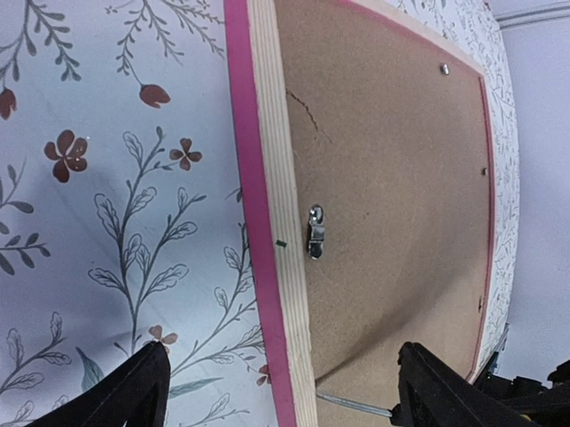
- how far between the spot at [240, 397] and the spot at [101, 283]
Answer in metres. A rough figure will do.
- Roughly 0.09 metres.
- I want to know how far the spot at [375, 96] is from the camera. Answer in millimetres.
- Roughly 159 millimetres.
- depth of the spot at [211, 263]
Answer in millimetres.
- Roughly 121 millimetres.
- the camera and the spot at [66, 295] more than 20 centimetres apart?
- No.
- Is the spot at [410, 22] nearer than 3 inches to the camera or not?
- No.
